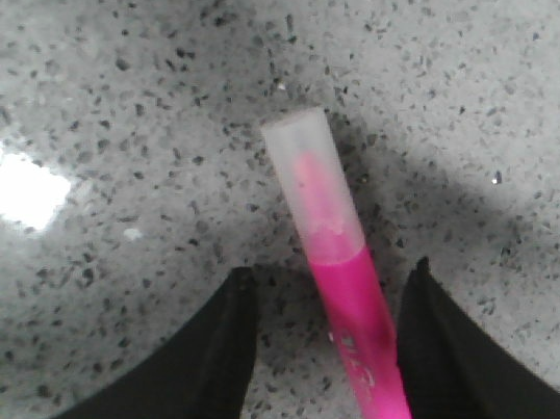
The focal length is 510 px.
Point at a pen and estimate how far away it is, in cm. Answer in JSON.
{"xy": [338, 290], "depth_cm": 12.3}
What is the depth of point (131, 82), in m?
0.113
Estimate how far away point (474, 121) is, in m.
0.143
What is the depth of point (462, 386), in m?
0.075
